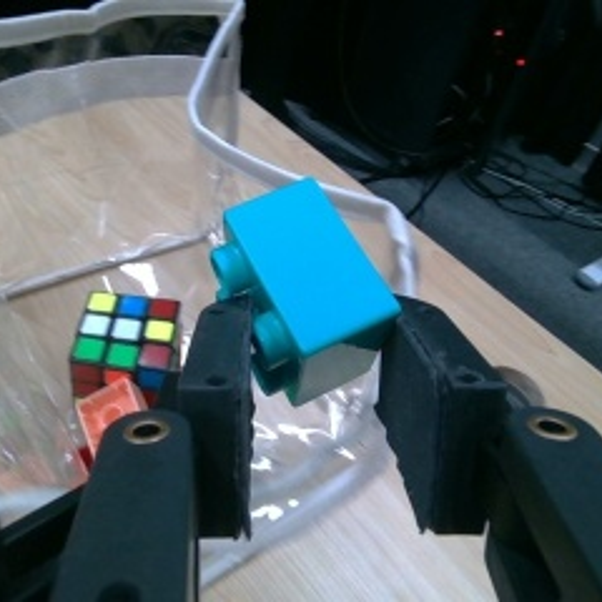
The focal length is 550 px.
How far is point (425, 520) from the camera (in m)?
0.08
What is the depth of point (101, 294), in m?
0.34
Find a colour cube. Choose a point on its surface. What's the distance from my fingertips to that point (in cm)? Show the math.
Where the fingertips would meet: pixel (315, 343), depth ≈ 11.2 cm
Colour cube: pixel (126, 327), depth ≈ 31.9 cm
Ahead = object depth - fingertip depth = 31.9 - 11.2 = 20.7 cm
Right of the fingertips ≈ -9.4 cm
Down from the fingertips ≈ 0.6 cm
Total distance = √(ahead² + right² + down²) = √(20.7² + (-9.4)² + 0.6²) = 22.7 cm
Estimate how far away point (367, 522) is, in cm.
32.1
